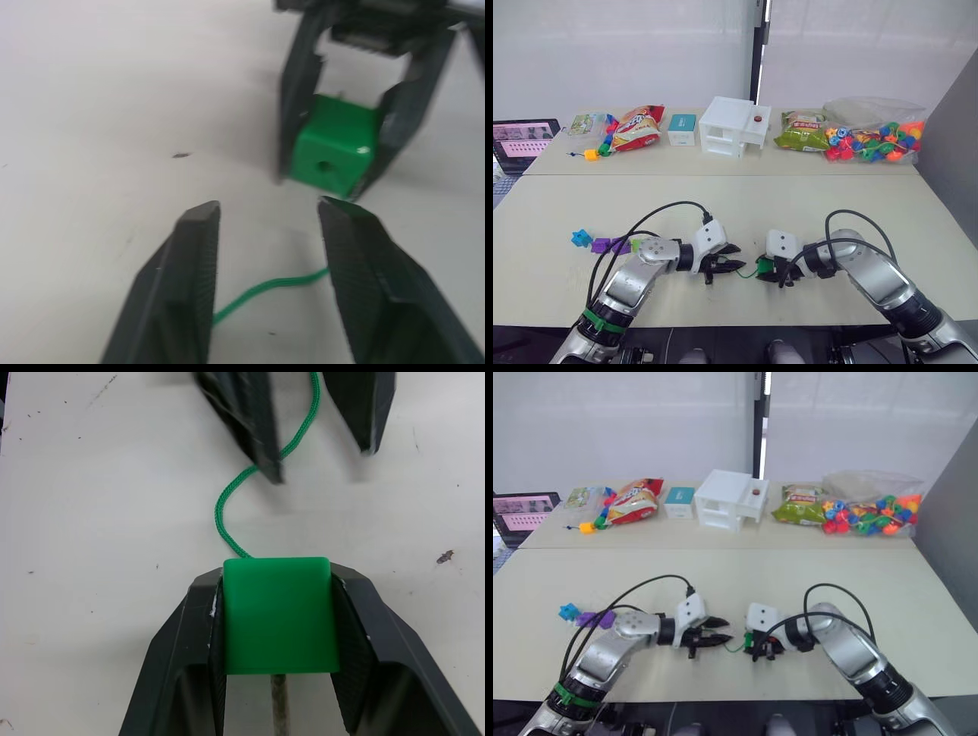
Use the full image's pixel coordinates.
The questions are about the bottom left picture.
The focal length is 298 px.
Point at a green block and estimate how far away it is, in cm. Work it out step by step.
Location: (279, 615)
Edges: (280, 558), (282, 673)
Size in pixels = √((282 − 280)² + (673 − 558)²) = 115 px
Actual size ≈ 3.0 cm
Distance = focal length × actual size / size in pixels = 298 × 3.0 / 115 = 7.8 cm
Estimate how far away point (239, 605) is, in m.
0.08
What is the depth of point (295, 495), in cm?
11.0
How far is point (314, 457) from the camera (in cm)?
11.4
